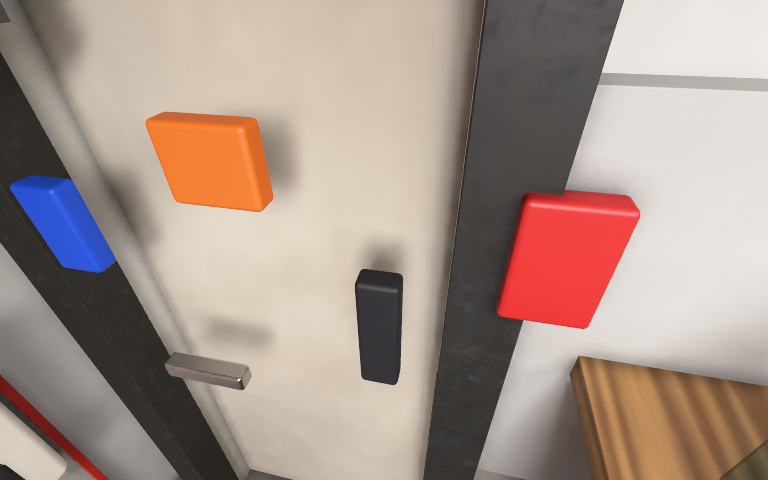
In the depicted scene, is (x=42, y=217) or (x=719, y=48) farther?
(x=42, y=217)

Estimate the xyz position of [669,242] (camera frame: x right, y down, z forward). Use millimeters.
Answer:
(402, 4, 520)

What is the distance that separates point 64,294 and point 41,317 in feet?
0.936

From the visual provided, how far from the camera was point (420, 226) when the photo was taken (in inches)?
32.89

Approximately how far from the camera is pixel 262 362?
131.5cm

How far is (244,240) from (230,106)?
1.168 ft

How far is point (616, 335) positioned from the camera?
63.8cm

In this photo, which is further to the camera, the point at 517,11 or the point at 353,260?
the point at 353,260

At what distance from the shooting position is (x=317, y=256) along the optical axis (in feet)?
3.142

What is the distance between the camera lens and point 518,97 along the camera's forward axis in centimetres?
42.6

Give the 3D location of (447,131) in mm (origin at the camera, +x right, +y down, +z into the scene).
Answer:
(120, -205, 698)

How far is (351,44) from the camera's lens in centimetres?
64.6

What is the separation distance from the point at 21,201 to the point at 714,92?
1.080 m

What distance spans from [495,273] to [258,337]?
3.021 feet

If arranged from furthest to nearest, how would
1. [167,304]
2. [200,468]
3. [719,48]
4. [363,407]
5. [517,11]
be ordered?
[200,468]
[363,407]
[167,304]
[719,48]
[517,11]

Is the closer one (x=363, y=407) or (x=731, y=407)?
(x=731, y=407)

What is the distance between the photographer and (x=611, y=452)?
547mm

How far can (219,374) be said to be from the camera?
36.24 inches

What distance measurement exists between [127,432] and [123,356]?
1.994 feet

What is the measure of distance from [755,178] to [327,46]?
648 mm

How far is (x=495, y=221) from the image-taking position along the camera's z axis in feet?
1.727

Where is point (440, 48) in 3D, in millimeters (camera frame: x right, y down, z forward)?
(95, -321, 620)

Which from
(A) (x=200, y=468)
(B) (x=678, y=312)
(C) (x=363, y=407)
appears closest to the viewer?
(B) (x=678, y=312)
